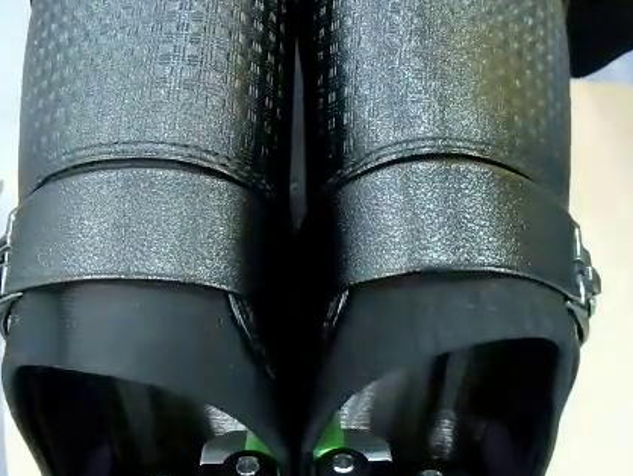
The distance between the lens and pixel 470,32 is 11.4 cm.
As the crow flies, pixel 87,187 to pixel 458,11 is 8.9 cm.
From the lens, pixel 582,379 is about 30.8 cm away.
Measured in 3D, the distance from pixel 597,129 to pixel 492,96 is 28.6 cm.
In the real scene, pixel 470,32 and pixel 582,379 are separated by 26.9 cm, point to point.
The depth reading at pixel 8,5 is 137.8 cm.
